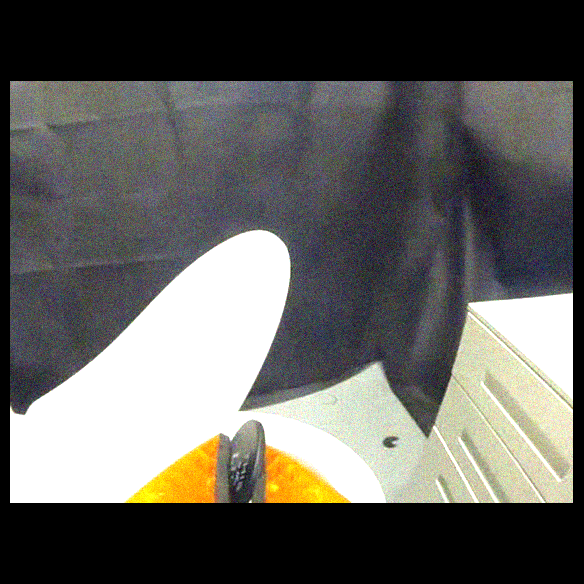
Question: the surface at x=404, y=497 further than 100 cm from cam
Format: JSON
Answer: {"answer": false}

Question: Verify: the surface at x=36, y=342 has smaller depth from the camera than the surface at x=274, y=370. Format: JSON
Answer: {"answer": true}

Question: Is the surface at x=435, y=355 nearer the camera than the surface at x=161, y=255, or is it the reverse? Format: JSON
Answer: {"answer": "surface at x=161, y=255"}

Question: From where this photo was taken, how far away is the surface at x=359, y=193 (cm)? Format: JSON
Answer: {"answer_cm": 114.1}

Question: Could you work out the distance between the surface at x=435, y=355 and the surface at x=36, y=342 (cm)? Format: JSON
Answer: {"answer_cm": 123.3}

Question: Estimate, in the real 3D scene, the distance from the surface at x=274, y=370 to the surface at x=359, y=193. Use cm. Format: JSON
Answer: {"answer_cm": 63.7}

